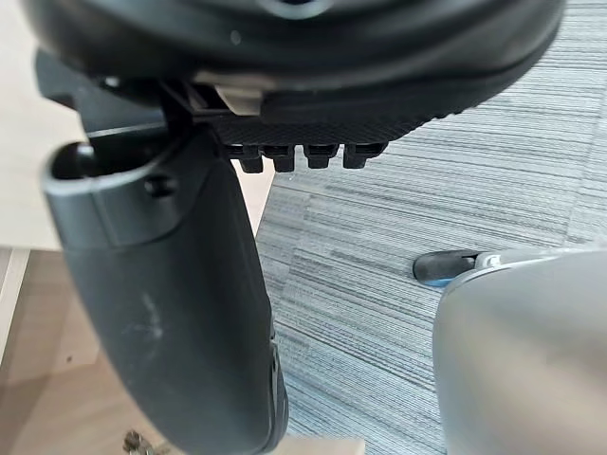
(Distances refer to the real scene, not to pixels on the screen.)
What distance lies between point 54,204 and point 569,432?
196 millimetres

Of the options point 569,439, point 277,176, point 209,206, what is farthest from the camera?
point 277,176

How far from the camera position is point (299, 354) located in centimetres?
66.5

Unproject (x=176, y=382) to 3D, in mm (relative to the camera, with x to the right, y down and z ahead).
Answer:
(-31, 36, 67)

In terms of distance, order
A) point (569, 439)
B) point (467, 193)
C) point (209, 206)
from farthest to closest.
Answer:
point (467, 193), point (569, 439), point (209, 206)

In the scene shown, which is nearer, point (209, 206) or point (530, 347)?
point (209, 206)

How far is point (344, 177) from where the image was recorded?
684mm

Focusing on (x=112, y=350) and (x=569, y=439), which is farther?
(x=569, y=439)

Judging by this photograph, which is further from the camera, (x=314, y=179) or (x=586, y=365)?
(x=314, y=179)

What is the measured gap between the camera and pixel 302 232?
2.317 feet

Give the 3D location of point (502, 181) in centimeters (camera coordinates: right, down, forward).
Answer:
(37.2, -9.3, 55.4)

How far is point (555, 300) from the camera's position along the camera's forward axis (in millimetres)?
158

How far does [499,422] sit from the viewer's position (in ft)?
0.46

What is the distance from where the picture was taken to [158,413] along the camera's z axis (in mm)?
70

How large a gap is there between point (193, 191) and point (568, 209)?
661mm

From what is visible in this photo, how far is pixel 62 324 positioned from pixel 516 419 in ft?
3.02

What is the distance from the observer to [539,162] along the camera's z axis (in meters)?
0.53

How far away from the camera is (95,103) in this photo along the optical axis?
0.169ft

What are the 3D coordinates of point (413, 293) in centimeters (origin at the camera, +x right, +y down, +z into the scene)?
(21.5, 13.0, 58.7)

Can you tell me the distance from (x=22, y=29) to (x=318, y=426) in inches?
30.77

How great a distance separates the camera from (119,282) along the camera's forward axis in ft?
0.18

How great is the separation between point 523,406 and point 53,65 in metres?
0.21

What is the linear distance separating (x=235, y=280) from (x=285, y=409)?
0.198ft
